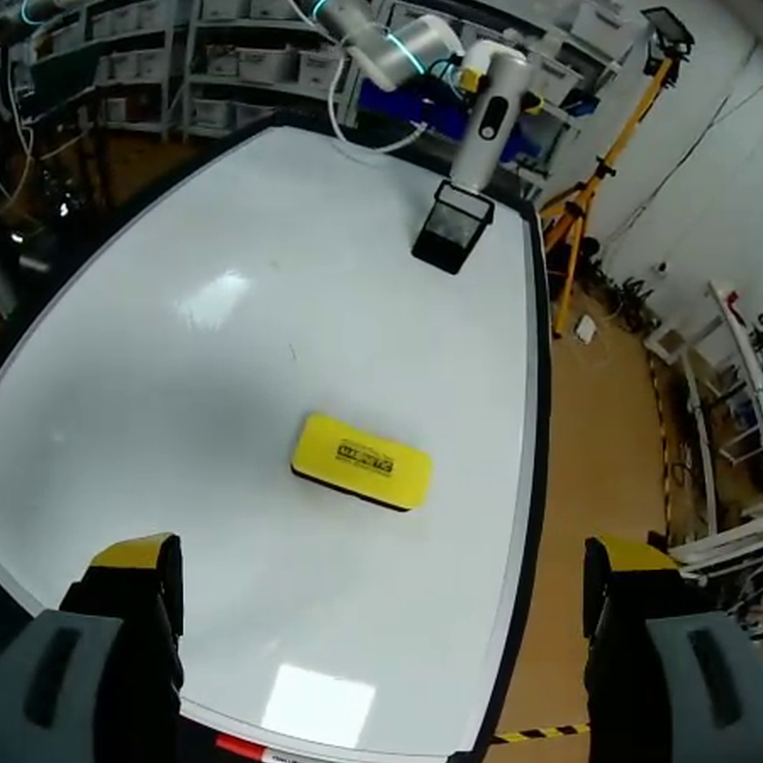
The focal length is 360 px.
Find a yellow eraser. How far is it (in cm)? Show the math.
Pixel: (384, 472)
Endpoints: (298, 440), (427, 488)
Span in pixels = sqrt((427 - 298)**2 + (488 - 440)**2) = 138 px
Physical span ~ 11.1 cm
Depth = focal length * physical span / span in pixels = 360 * 11.1 / 138 = 29.0 cm
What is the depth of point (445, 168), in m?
0.657
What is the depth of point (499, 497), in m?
0.323
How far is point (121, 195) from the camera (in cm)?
137.2
